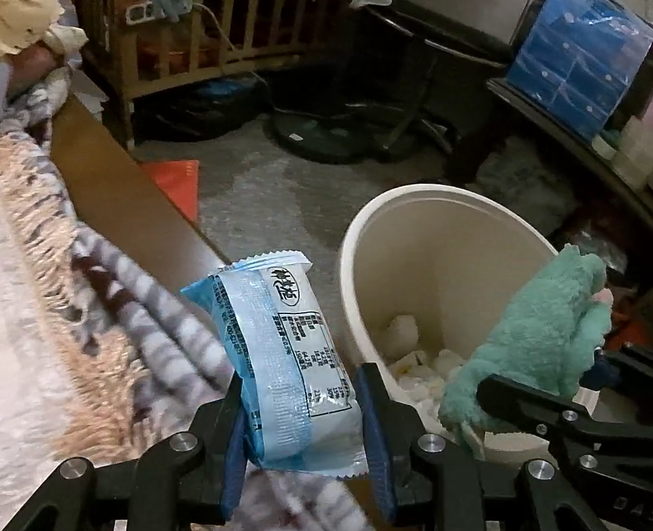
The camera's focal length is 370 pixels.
The depth of the blue box at (x=582, y=55) is 60.6 cm.
The picture puts the wooden crib at (x=215, y=6) at a depth of 77.6 cm.
Of point (x=423, y=78) and point (x=460, y=404), the camera is farther from point (x=423, y=78).
